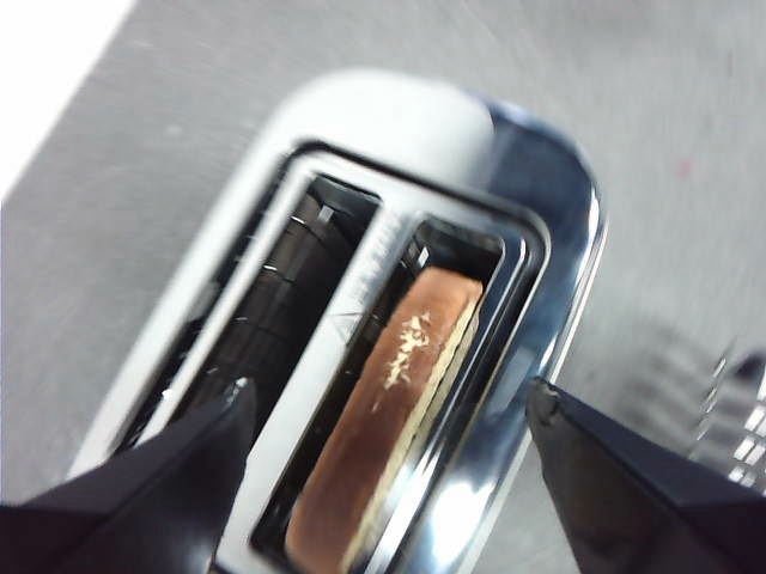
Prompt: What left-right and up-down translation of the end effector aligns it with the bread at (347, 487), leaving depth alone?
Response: 1.2 centimetres to the left, 3.3 centimetres down

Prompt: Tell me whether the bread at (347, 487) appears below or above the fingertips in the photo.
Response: below

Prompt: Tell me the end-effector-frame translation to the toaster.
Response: 0.4 centimetres to the left, 3.6 centimetres up, 11.5 centimetres forward

